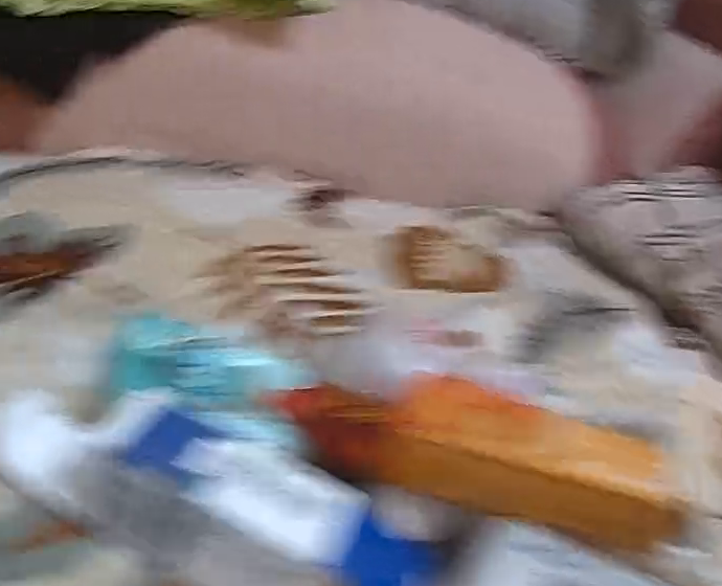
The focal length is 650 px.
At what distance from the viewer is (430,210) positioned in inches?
25.29

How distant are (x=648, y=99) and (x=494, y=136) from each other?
34.0 centimetres

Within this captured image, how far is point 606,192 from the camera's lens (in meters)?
0.740

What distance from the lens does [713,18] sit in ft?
2.784

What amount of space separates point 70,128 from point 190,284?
0.855 feet

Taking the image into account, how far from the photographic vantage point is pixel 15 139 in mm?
484

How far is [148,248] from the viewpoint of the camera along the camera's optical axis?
1.180 feet

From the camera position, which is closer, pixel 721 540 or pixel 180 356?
pixel 180 356

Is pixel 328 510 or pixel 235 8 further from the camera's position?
pixel 235 8

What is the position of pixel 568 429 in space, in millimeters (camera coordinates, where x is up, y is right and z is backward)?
(-45, 74, -217)

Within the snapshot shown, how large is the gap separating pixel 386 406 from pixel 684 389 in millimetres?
344

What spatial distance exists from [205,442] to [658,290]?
0.574 m

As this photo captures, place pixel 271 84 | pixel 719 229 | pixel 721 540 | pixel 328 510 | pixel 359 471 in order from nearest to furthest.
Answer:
pixel 328 510 < pixel 359 471 < pixel 721 540 < pixel 271 84 < pixel 719 229

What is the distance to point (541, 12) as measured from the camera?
79.8cm

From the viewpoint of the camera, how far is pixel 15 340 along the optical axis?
0.246 metres

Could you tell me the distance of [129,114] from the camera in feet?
1.692

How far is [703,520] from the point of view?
0.332 m

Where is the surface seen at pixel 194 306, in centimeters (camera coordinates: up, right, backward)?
(-0.5, -8.5, -32.2)

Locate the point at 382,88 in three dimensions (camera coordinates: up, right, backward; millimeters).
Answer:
(205, 25, -620)

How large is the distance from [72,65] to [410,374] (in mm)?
405

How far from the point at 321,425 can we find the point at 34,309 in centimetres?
14.8

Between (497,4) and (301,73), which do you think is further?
(497,4)

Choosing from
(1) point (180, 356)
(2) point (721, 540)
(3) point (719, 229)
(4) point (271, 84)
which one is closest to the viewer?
(1) point (180, 356)
